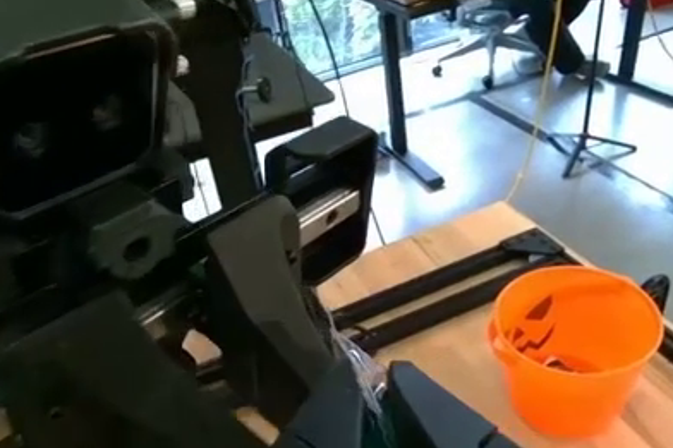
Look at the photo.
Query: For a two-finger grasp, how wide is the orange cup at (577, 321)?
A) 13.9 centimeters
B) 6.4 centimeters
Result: A)
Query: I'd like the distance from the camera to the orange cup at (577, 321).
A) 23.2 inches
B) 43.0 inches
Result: A)
